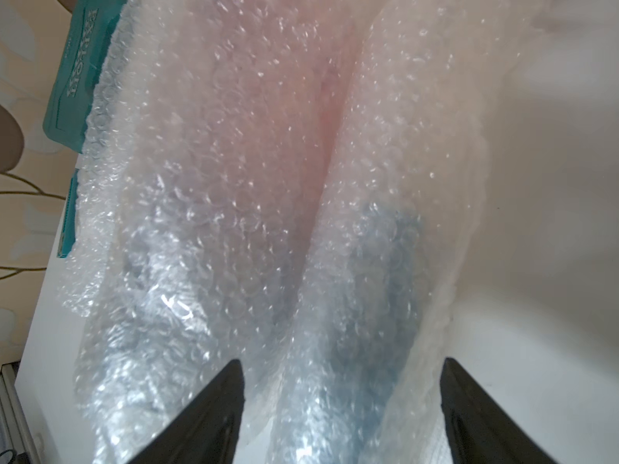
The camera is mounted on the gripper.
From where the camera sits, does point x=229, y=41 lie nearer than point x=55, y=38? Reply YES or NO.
YES.
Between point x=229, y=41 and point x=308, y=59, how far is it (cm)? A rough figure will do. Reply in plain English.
My estimate is 4 centimetres.
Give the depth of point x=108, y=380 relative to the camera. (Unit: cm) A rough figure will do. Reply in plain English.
Somewhere near 12 centimetres.
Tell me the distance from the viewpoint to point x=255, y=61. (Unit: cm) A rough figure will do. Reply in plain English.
It's 11 centimetres away.
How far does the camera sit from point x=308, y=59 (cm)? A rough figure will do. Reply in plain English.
About 12 centimetres.
